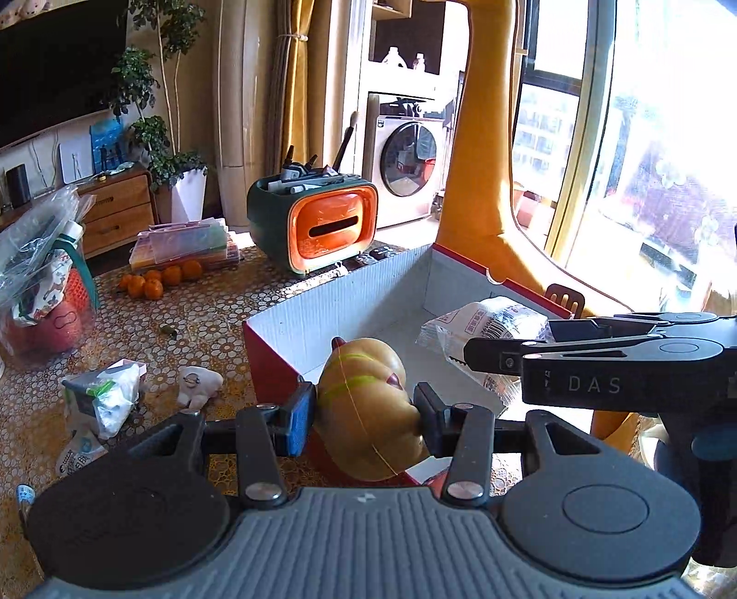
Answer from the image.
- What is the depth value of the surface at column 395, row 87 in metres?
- 1.648 meters
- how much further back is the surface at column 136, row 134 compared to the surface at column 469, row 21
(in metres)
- 0.753 meters
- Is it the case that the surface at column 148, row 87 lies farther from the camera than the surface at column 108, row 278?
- Yes
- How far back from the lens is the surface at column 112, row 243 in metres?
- 1.308 meters
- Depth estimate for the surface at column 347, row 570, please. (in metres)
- 0.040 meters
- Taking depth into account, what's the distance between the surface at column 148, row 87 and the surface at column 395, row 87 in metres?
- 1.316 meters
